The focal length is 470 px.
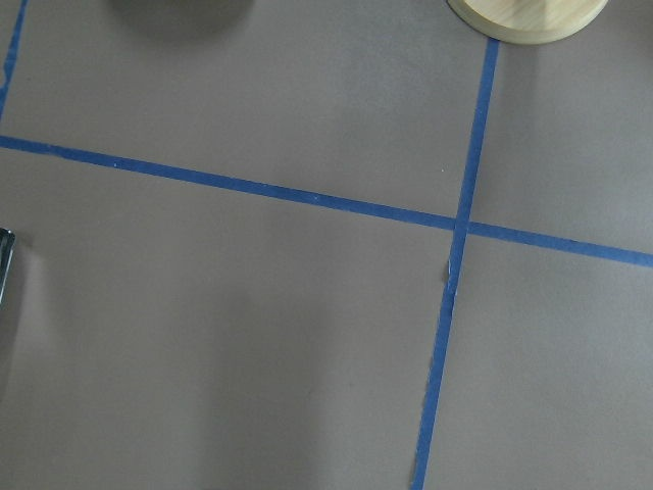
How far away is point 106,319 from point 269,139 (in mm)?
198

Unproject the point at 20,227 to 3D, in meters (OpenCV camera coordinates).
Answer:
(-0.255, -0.014, 0.392)

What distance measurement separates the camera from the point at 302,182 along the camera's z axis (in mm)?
387

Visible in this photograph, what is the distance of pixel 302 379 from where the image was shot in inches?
14.65

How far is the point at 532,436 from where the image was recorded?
36.2 cm

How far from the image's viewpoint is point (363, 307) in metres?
0.375

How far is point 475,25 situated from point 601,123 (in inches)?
5.11

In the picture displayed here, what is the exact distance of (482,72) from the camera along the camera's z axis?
0.390m

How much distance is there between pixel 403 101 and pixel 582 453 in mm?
309

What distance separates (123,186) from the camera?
1.285 ft

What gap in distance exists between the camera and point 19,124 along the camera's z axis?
400 mm

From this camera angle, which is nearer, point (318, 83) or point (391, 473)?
point (391, 473)

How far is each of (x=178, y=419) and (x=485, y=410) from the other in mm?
240

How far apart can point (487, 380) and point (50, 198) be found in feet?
1.261

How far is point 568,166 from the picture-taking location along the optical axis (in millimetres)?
380

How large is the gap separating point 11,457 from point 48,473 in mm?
33

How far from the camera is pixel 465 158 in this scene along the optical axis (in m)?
0.383

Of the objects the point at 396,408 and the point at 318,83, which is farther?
the point at 318,83

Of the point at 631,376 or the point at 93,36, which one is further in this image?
the point at 93,36

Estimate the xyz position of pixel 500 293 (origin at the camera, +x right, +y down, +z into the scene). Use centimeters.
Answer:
(13.6, 3.9, 37.3)

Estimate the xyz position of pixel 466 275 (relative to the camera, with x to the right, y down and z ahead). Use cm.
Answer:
(11.0, 2.5, 37.5)
